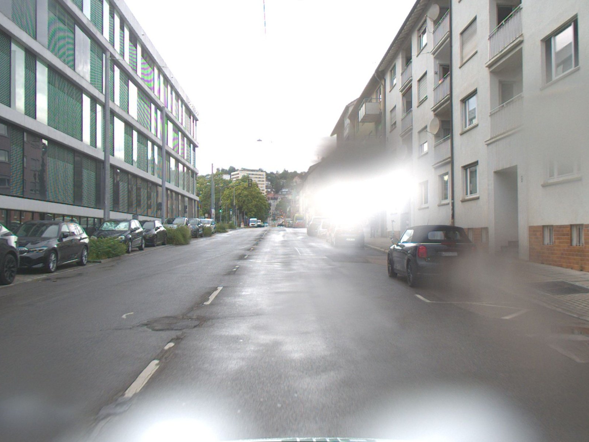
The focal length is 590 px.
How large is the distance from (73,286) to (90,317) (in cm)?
487

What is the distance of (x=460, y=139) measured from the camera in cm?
2583

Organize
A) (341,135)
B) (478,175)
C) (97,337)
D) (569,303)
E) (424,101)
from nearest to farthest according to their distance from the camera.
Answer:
(97,337), (569,303), (478,175), (424,101), (341,135)

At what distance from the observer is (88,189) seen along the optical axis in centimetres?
3647

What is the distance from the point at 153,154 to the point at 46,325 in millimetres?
48019

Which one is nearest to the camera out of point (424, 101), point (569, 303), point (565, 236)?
point (569, 303)

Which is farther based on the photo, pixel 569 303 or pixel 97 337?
pixel 569 303

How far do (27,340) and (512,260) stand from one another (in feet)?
48.6

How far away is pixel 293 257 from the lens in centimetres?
2309

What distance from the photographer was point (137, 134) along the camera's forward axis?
4922 centimetres

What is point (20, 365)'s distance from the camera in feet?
20.7

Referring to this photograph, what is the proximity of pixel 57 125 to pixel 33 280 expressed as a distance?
60.3 ft

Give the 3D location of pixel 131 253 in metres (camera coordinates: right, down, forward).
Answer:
(-7.27, 1.37, 26.55)

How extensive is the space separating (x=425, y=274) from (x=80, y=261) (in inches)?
467

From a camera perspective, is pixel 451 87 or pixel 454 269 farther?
pixel 451 87

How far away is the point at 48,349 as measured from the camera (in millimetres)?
7051

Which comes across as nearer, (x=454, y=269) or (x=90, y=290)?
(x=90, y=290)

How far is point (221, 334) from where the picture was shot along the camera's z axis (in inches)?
309

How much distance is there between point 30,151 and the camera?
27.9m

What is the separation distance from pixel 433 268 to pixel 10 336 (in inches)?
364

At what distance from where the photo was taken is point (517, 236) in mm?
20945

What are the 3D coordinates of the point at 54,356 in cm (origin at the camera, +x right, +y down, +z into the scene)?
(-268, 144, 666)

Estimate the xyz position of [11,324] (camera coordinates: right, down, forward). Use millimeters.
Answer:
(-4202, 1461, 8856)
